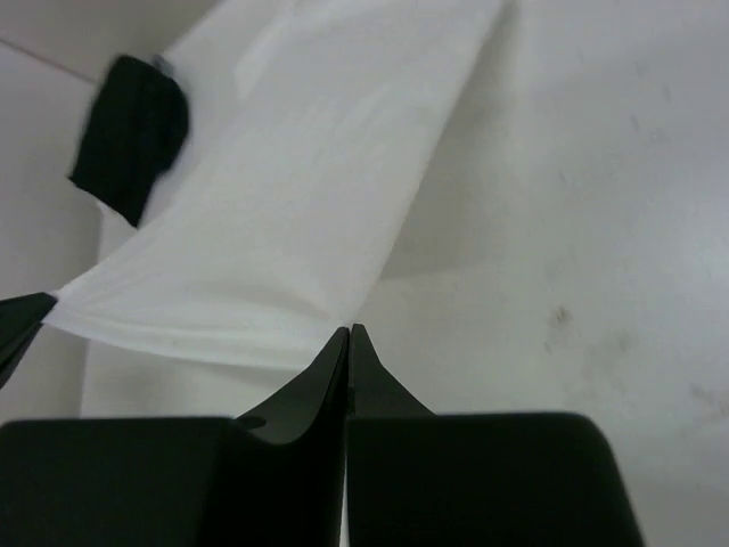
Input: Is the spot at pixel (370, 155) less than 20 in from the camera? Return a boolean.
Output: true
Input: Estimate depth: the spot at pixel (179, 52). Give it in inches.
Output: 26.6 in
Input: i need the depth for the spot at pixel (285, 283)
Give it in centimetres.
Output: 37.7 cm
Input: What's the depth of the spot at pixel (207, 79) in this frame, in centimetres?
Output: 59.7 cm
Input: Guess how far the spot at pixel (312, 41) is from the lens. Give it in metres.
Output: 0.446 m
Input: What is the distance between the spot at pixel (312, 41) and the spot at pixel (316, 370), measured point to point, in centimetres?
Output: 43.0 cm
